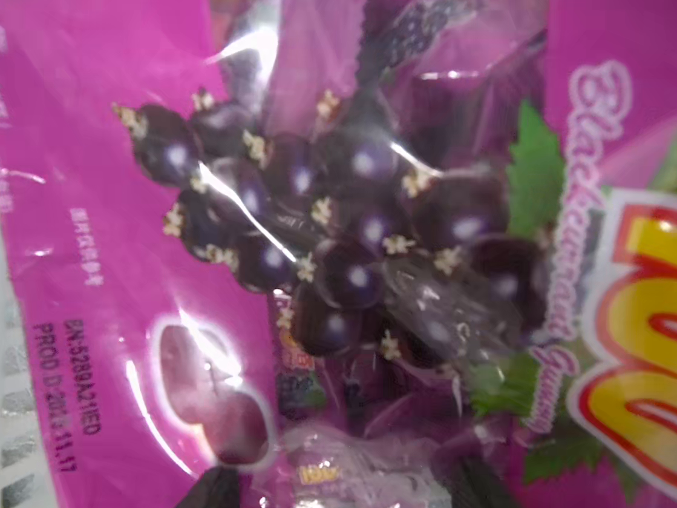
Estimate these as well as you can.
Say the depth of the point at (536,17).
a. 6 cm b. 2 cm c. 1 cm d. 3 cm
a. 6 cm
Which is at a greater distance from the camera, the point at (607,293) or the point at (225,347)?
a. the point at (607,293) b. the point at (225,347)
b. the point at (225,347)
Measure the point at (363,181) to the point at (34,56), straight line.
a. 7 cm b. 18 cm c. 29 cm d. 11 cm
a. 7 cm
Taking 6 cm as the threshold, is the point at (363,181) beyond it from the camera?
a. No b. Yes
b. Yes
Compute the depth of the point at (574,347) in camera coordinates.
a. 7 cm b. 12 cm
a. 7 cm
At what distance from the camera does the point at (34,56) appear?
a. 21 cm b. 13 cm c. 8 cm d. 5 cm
c. 8 cm
